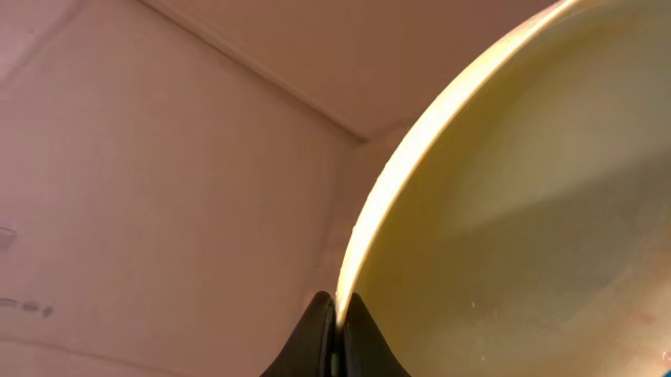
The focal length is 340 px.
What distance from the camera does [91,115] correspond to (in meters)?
0.59

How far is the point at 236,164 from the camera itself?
2.344 ft

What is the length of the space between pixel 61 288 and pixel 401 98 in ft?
2.21

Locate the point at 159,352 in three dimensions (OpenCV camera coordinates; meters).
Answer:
(-0.321, 0.295, 0.611)

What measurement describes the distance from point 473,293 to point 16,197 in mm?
688

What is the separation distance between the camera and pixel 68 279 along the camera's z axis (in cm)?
55.5

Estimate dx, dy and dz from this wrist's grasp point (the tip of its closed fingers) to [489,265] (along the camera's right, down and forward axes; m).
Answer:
(0.060, -0.004, 0.036)

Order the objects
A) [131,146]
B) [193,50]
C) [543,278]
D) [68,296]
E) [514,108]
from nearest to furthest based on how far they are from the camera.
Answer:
[514,108] → [543,278] → [68,296] → [131,146] → [193,50]

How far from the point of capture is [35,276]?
1.754ft

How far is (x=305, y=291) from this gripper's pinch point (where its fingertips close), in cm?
70.0

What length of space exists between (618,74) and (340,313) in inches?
4.82

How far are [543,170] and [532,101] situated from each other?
2.8 centimetres

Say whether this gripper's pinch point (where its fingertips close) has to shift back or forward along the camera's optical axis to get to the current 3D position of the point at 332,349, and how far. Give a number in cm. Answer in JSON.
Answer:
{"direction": "back", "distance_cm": 1.9}

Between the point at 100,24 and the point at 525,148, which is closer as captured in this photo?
the point at 525,148

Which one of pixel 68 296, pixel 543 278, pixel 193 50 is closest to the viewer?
pixel 543 278

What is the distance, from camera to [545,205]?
13.2 centimetres

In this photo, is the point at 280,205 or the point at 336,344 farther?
the point at 280,205

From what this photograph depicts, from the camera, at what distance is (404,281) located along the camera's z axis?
11.6cm

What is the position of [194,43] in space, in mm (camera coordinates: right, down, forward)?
(-293, -301, 695)

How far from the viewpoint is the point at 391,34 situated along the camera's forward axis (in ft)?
1.70

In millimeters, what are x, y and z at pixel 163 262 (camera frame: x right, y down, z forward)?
(-322, 135, 628)

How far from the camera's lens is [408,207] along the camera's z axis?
10.7cm

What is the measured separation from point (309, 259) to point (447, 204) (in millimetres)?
686

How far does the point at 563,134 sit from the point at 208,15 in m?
0.66

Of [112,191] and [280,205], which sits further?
[280,205]

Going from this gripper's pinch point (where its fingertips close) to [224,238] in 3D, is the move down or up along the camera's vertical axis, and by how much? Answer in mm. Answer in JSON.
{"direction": "down", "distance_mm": 64}

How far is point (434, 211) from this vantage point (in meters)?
0.11
